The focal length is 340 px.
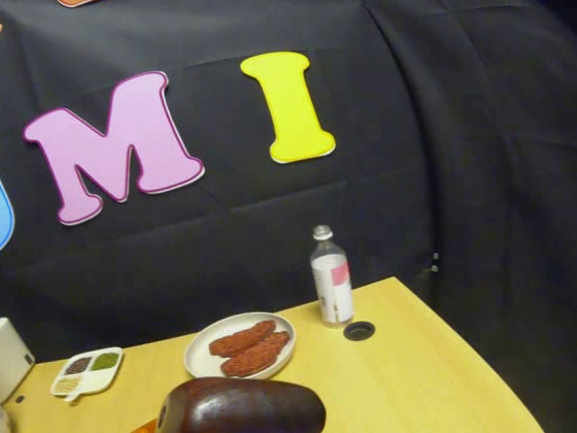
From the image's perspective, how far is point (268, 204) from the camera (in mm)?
766

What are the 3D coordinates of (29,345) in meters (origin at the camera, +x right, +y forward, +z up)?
(-0.689, 0.637, -0.388)

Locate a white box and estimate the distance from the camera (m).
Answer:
(0, 357), 0.469 m

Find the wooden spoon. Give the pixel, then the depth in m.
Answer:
(240, 414), 0.059 m

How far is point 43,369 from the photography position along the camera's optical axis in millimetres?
547

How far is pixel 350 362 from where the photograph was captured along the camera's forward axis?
0.454 metres

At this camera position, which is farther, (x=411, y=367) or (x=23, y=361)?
(x=23, y=361)

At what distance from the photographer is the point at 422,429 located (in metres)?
0.290

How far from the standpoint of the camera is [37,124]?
0.599m

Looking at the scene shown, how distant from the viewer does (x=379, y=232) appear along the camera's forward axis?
85.3cm

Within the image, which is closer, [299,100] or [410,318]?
[410,318]

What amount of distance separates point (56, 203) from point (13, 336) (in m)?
0.400

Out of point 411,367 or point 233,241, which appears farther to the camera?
point 233,241

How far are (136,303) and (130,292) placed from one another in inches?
1.44

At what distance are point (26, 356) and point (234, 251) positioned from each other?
2.015 ft

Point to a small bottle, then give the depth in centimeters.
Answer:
(331, 276), 53.4 centimeters

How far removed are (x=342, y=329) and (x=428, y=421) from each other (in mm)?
266

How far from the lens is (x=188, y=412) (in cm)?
5.7

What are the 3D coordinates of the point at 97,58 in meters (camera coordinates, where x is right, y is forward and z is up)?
(-0.405, 0.623, 0.460)

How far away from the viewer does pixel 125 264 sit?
0.695m
